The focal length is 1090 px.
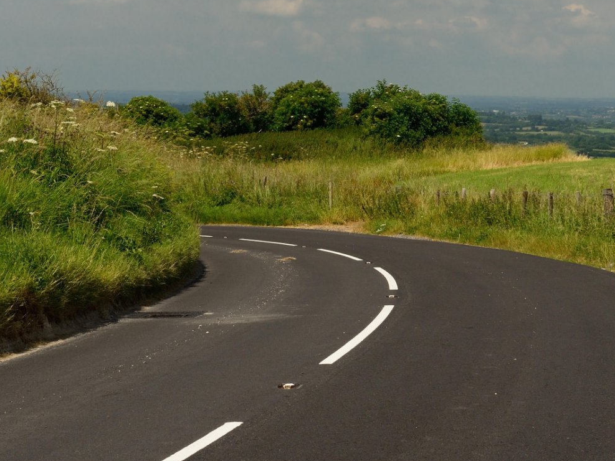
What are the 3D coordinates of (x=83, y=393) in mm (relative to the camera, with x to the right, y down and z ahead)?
(-1915, 1381, 9441)

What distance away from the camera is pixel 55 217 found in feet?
51.7

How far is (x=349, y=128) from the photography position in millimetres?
75688

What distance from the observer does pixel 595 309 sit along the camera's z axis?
15.5 m

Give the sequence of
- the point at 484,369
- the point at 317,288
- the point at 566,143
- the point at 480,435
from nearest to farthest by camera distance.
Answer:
the point at 480,435 < the point at 484,369 < the point at 317,288 < the point at 566,143

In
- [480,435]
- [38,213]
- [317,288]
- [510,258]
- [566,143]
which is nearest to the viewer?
[480,435]

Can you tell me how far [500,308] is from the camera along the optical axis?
619 inches

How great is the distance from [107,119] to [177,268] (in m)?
5.32

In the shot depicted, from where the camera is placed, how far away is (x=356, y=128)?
7514cm

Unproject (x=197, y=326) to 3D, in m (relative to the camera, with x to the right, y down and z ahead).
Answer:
(-1.36, 1.18, 13.65)

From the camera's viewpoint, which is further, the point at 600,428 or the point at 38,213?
the point at 38,213

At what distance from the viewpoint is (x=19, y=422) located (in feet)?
27.6

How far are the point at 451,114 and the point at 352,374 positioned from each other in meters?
64.2

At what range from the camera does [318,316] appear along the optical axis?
1487cm

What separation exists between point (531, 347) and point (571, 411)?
326 cm

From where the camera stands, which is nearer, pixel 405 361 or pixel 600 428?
pixel 600 428

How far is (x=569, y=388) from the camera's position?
32.7 ft

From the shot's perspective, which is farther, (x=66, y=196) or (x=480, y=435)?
(x=66, y=196)

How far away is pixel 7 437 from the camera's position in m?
7.93

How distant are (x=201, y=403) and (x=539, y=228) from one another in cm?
2174

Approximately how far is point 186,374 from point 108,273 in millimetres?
4439

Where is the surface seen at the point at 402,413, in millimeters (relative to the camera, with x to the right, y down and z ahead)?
(753, 1454, 8901)

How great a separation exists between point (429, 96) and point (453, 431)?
6685 cm
